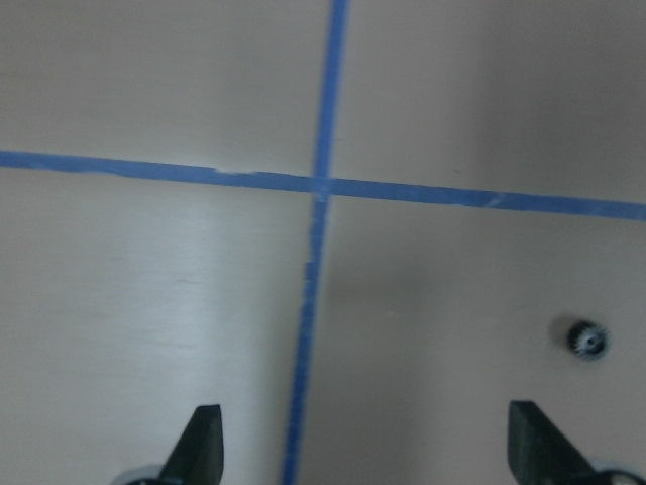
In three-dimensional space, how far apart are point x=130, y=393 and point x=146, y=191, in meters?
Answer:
roughly 0.127 m
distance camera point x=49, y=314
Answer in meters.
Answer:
roughly 0.291 m
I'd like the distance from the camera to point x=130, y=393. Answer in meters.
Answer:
roughly 0.295 m
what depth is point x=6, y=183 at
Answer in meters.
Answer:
roughly 0.284 m
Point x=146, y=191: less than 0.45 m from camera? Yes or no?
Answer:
yes
